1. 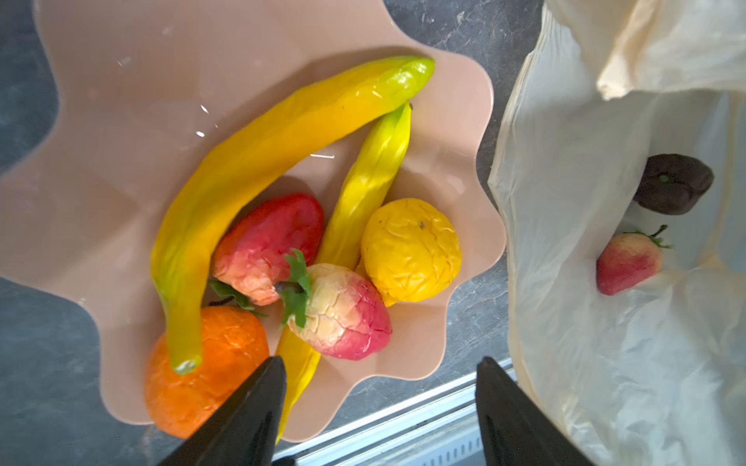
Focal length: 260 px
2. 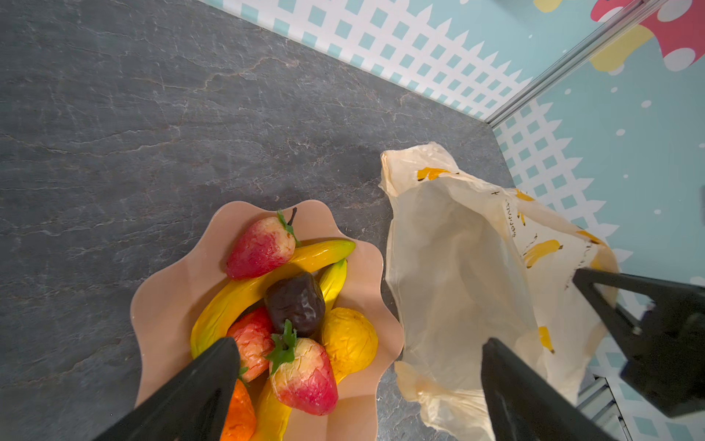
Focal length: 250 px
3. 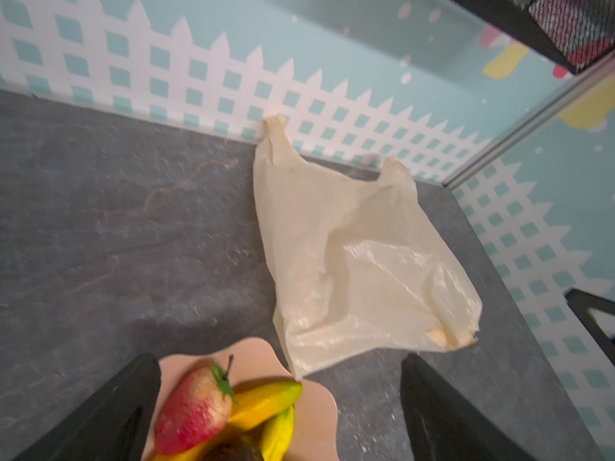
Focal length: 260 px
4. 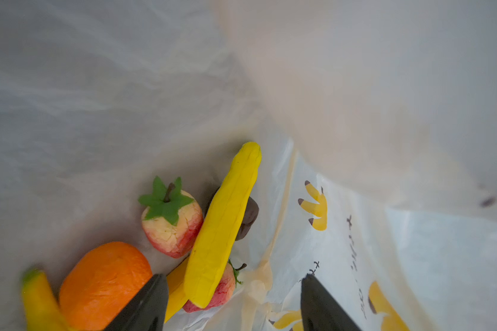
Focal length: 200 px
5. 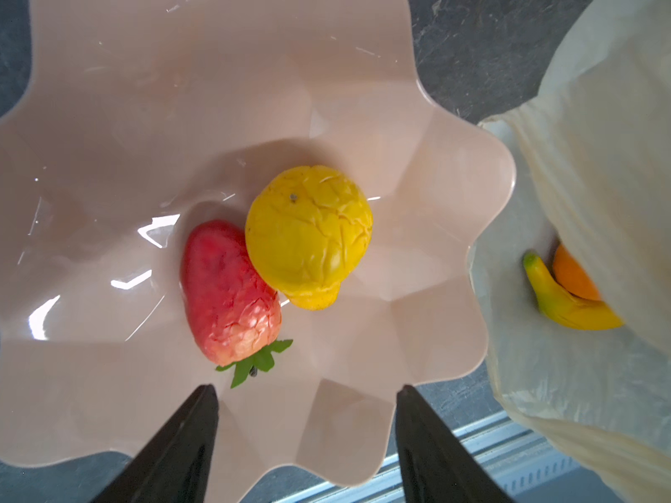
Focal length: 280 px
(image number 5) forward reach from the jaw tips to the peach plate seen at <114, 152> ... 72 millimeters
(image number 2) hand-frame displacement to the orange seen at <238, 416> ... left by 87 millimeters; down by 120 millimeters; forward by 40 millimeters
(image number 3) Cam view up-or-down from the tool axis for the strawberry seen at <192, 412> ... down
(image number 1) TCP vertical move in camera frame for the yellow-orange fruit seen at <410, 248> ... up
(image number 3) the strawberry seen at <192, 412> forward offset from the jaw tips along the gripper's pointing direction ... 66 millimeters
